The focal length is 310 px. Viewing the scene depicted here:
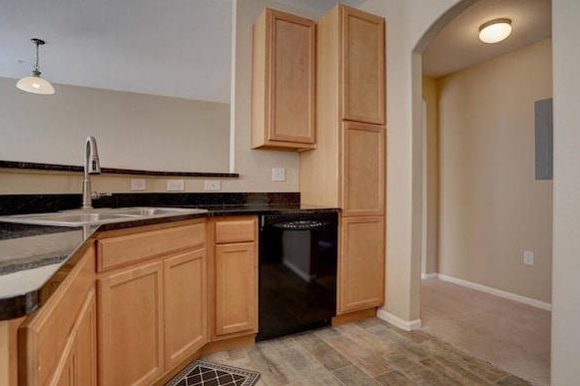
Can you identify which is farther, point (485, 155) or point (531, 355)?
point (485, 155)

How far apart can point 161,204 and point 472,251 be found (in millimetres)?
3093

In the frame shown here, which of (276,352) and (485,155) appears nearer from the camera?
(276,352)

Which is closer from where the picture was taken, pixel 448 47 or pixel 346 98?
pixel 346 98

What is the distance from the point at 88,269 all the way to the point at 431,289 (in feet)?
10.2

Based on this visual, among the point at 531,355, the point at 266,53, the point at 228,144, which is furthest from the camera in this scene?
the point at 228,144

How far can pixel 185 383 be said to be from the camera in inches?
63.9

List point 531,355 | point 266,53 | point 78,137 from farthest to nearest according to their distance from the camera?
point 78,137
point 266,53
point 531,355

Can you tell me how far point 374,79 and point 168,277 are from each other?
2.01 m

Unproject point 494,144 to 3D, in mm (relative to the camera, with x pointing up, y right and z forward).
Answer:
(492, 2059, 3132)

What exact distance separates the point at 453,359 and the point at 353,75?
199 centimetres

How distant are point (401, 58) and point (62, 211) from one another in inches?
95.8

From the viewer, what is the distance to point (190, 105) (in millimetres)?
5362

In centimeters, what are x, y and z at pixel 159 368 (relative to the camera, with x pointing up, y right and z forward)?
(-84, -63, 150)

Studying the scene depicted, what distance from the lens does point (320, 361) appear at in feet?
6.00

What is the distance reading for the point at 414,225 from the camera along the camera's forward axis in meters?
2.25

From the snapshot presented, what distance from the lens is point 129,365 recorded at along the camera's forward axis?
4.45ft

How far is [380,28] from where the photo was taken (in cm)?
246

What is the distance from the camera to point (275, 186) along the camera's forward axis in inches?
105

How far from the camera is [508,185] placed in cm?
302

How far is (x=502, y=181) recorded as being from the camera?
121 inches

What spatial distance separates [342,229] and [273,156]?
877 millimetres

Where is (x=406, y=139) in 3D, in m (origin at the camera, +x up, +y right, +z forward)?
(0.39, 0.85, 2.28)
